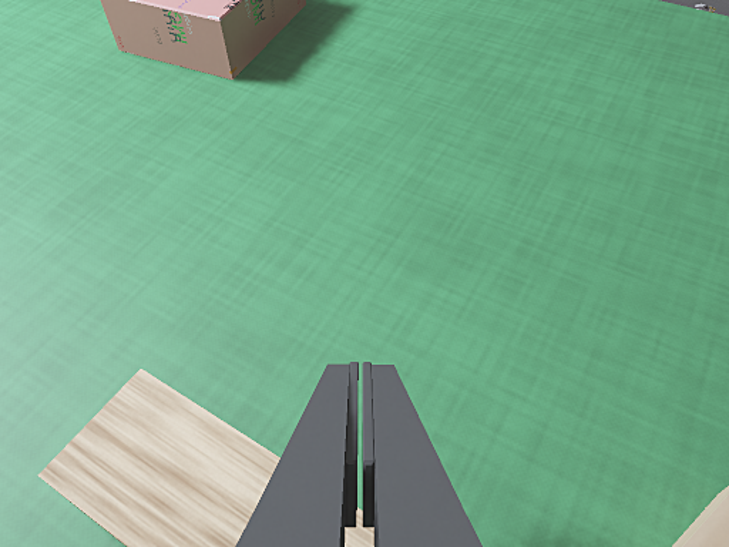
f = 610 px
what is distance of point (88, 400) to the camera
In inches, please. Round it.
roughly 7 in
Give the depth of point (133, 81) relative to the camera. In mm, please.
roughly 292 mm
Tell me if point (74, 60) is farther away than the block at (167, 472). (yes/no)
yes
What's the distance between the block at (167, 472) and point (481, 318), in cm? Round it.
roughly 11 cm
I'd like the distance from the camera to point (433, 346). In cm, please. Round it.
roughly 20 cm
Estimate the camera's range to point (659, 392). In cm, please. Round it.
roughly 19 cm
